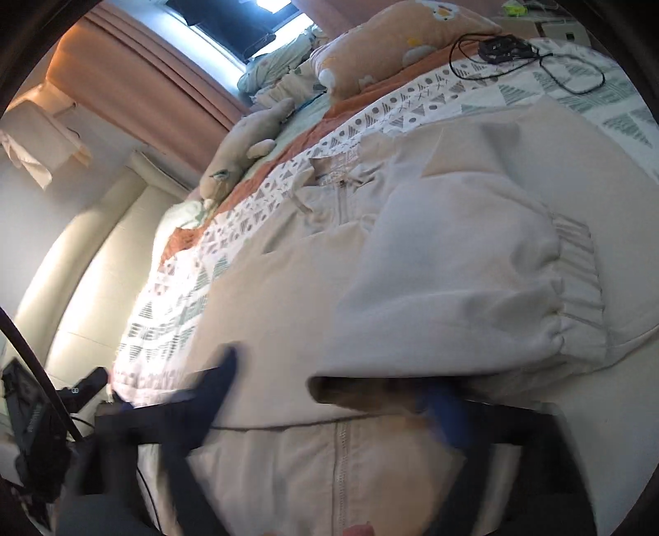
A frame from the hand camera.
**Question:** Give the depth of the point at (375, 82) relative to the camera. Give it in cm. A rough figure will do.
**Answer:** 54 cm.

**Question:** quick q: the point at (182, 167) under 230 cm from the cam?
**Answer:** Yes.

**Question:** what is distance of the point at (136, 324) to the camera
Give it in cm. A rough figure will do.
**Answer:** 70 cm.

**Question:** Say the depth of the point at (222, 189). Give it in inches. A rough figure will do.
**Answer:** 36 in.

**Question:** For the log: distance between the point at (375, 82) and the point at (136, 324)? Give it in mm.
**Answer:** 1058 mm.

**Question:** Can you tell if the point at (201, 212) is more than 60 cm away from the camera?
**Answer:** Yes.

